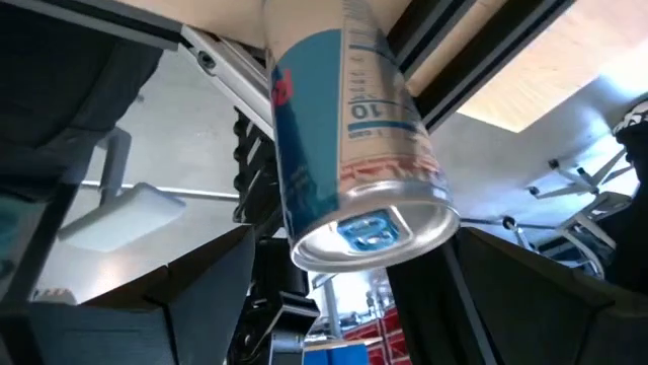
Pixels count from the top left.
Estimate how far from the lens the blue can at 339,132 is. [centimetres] 10.6 cm.
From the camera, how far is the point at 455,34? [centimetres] 19.5 cm.
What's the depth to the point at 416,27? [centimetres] 17.4 cm.
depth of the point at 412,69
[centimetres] 19.5 cm.
